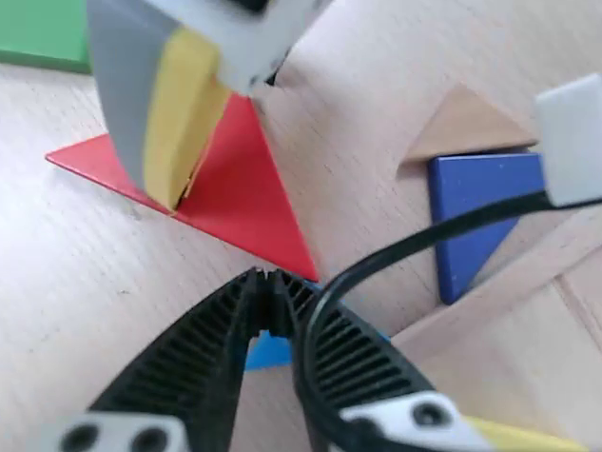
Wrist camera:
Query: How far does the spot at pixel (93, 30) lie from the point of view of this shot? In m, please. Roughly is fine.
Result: The estimated depth of the spot at pixel (93, 30) from the camera is 0.08 m.
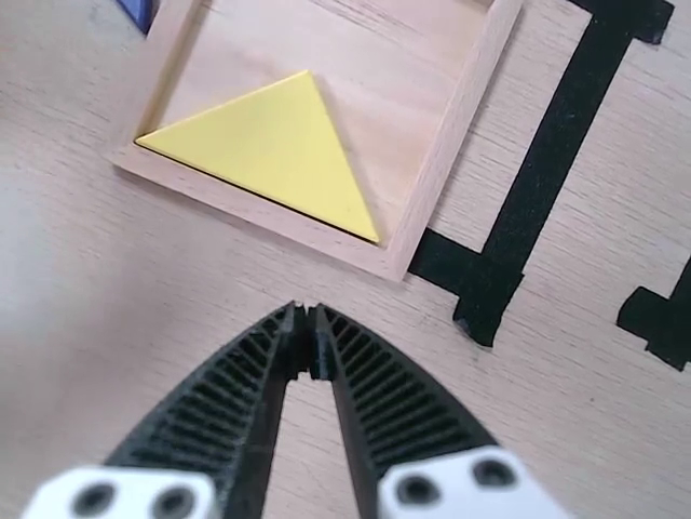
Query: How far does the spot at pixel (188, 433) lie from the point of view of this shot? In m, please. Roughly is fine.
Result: The estimated depth of the spot at pixel (188, 433) from the camera is 0.09 m.
